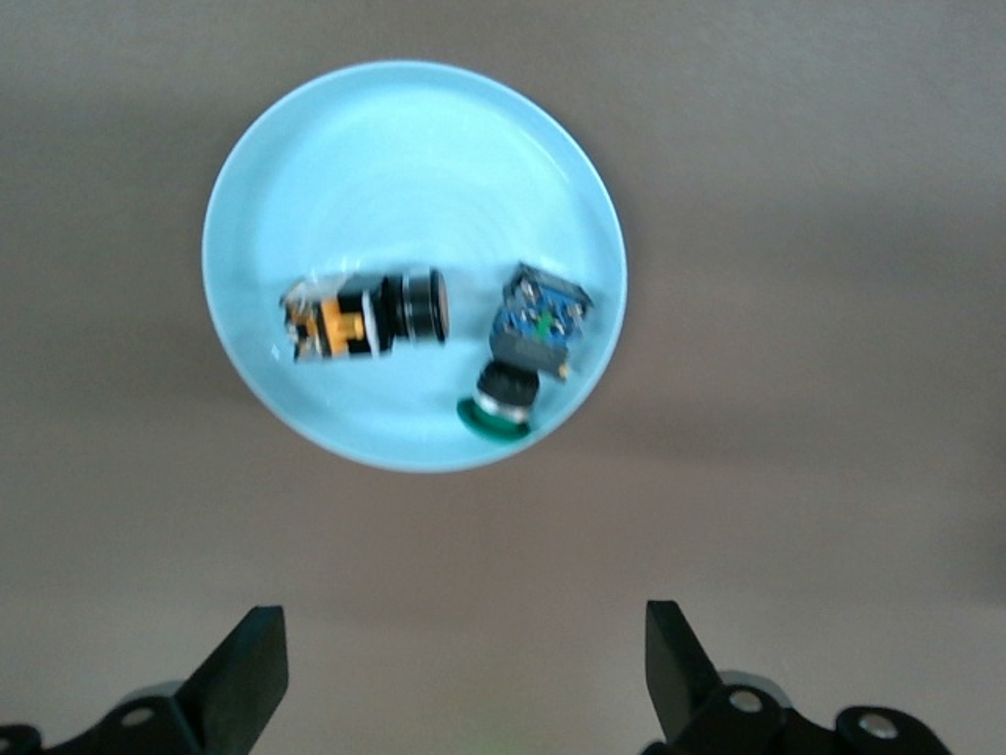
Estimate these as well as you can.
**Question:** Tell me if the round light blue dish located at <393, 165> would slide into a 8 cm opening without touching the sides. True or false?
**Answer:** false

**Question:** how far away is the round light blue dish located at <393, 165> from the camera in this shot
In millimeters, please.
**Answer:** 262 mm from the camera.

